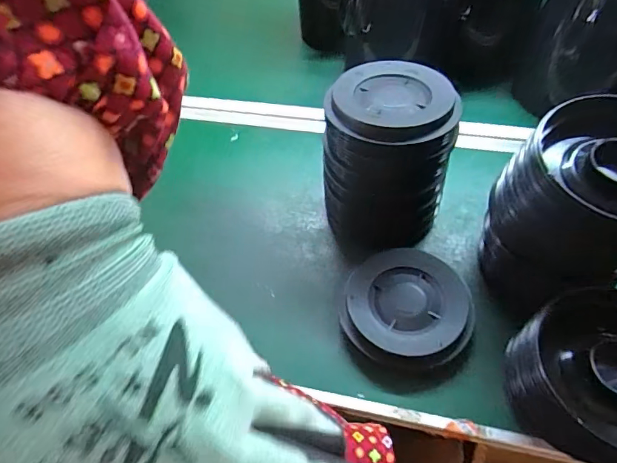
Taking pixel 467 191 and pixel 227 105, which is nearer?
pixel 467 191

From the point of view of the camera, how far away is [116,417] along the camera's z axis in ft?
0.374

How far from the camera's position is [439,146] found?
1.286 feet

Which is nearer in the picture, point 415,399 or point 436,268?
point 415,399

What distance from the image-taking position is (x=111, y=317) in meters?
0.124

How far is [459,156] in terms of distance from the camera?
54.2 cm

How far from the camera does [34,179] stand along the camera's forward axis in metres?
0.123

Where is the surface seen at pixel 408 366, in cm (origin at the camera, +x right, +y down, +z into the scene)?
(8.7, 11.7, 39.1)

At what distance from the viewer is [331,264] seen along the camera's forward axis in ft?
1.563

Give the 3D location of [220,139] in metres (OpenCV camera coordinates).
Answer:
(-0.116, -0.122, 0.596)

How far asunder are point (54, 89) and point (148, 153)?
58 millimetres

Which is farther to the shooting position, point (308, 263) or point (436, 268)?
point (308, 263)

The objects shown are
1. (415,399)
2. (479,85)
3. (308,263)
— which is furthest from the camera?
(479,85)

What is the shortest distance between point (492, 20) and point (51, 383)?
27.33 inches

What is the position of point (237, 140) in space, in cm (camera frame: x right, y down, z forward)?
(-9.3, -12.0, 59.5)

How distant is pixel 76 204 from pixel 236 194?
41.3 cm

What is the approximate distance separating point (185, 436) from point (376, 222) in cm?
36.7

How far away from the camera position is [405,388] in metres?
0.396

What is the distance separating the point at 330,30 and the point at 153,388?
760 mm

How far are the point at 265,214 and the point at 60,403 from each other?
414 millimetres

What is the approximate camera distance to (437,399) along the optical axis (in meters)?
0.388

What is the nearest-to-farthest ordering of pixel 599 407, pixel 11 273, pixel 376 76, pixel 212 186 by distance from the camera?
pixel 11 273 < pixel 599 407 < pixel 376 76 < pixel 212 186

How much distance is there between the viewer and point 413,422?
38.1 centimetres
